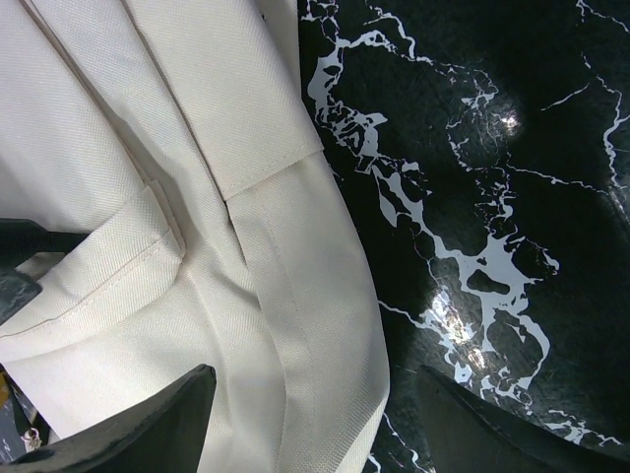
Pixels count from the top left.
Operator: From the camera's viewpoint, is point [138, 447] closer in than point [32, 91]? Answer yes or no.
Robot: yes
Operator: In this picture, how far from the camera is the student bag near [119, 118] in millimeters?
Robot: 170
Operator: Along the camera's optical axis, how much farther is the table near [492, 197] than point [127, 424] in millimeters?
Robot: 79
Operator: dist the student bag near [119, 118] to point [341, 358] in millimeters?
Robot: 144
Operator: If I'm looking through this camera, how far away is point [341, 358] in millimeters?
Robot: 166
